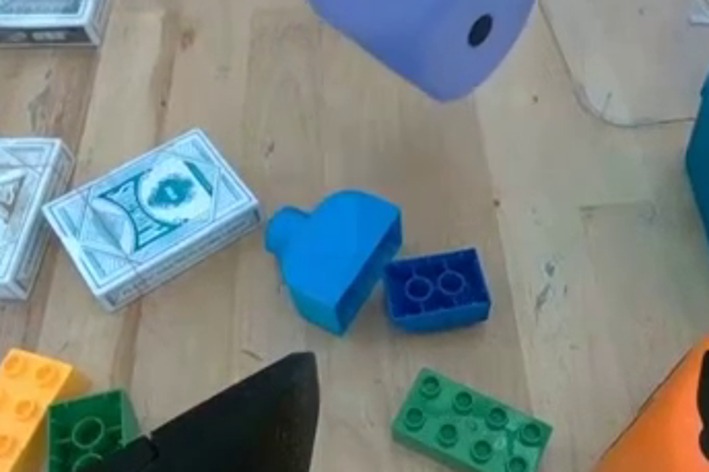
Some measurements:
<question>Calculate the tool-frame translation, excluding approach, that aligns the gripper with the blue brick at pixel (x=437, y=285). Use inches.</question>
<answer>0.5 in left, then 2.6 in down.</answer>
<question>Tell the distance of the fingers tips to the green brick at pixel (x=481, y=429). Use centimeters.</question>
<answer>About 18.6 cm.</answer>
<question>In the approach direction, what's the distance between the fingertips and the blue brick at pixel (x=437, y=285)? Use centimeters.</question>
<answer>20.0 cm forward.</answer>
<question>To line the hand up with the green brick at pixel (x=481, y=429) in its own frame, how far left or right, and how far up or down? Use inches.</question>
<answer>0.2 in right, then 4.4 in down.</answer>
